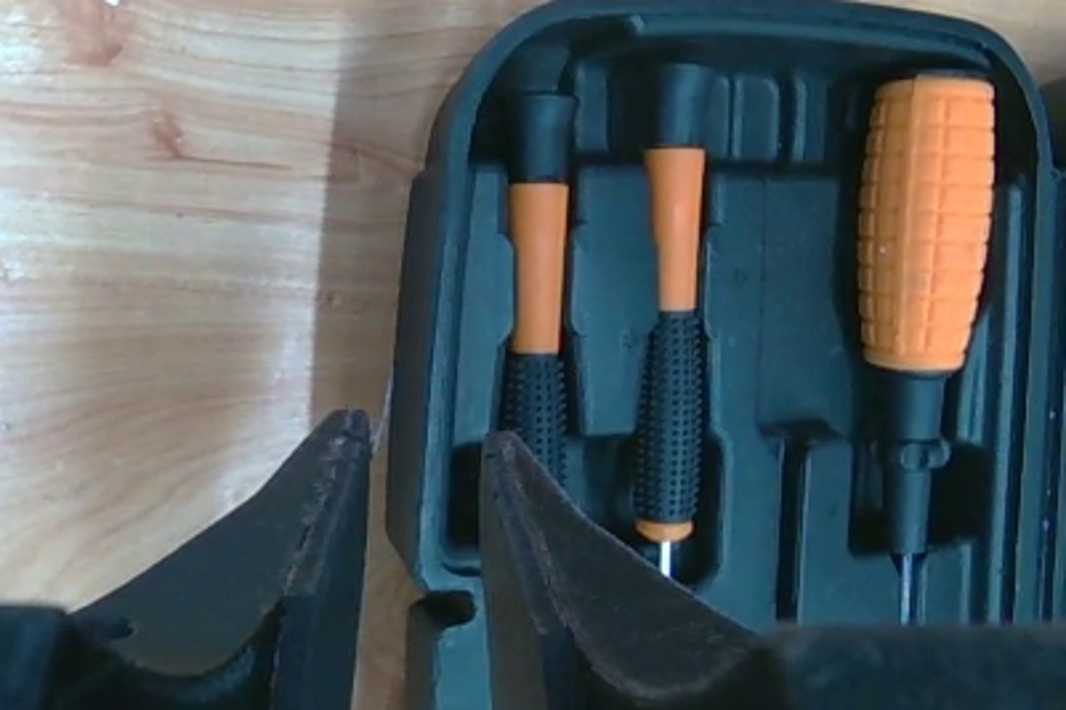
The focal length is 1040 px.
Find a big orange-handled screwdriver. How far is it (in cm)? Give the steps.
Pixel: (926, 195)
Endpoints: (895, 550), (938, 76)
Apparent size = sqrt((938 - 895)**2 + (550 - 76)**2) = 476 px
Actual size ~ 10.3 cm
Distance from the camera = focal length * actual size / apparent size = 1040 * 10.3 / 476 = 22.5 cm
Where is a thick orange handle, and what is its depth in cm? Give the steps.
Pixel: (535, 203)
Endpoints: (538, 184), (538, 352)
Apparent size = 352 - 184 = 168 px
Actual size ~ 3.1 cm
Distance from the camera = focal length * actual size / apparent size = 1040 * 3.1 / 168 = 19.2 cm
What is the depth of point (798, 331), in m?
0.22
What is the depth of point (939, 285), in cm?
21.6
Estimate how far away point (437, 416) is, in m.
0.18
